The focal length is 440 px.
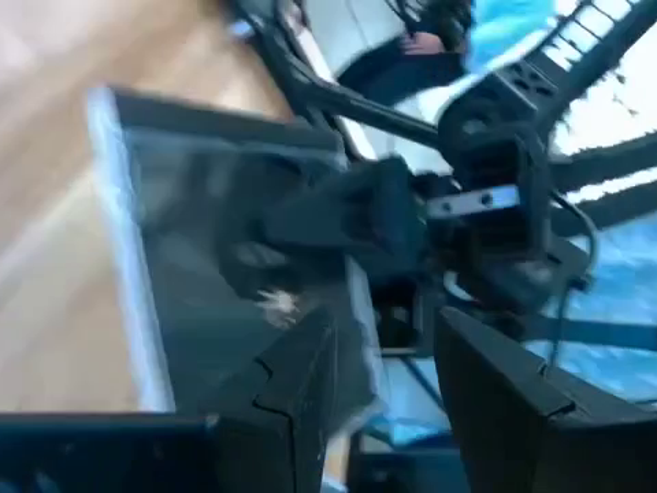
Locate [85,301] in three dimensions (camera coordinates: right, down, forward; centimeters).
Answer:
(-12.6, 2.9, 23.6)

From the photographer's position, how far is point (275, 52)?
0.478 m

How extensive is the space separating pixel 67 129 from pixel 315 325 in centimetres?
23.4

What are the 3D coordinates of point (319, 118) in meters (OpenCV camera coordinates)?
(-0.010, -0.150, 0.522)

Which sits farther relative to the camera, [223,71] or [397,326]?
[223,71]

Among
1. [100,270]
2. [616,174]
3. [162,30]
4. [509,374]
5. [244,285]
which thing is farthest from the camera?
[616,174]

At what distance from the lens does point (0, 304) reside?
7.92 inches

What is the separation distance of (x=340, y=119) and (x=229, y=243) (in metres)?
0.428

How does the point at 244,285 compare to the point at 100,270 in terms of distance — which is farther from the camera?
the point at 100,270

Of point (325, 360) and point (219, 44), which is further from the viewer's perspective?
point (219, 44)

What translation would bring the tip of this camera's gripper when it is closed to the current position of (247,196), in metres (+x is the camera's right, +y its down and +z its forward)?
(-0.047, -0.039, 0.064)

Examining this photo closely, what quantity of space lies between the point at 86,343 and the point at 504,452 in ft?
0.726

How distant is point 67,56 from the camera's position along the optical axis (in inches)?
10.67

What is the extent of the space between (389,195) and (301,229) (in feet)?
0.155

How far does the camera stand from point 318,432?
78 mm

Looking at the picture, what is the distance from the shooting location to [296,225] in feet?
0.621

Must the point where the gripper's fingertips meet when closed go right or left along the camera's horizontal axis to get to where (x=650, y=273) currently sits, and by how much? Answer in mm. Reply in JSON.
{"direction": "right", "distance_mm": 1605}

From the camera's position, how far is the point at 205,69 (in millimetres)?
397

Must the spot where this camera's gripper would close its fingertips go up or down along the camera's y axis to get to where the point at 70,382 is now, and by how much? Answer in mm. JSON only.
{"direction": "down", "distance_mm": 45}

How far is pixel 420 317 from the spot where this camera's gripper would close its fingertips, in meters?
0.152

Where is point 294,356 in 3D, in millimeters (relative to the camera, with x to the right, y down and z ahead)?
(-6, 19, 76)

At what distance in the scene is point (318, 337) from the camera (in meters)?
0.084

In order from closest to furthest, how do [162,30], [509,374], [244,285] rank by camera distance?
[509,374] → [244,285] → [162,30]

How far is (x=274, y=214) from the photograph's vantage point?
0.185m

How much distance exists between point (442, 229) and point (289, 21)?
0.406m

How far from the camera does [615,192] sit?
238.5 centimetres

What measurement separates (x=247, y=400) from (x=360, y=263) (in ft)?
0.535
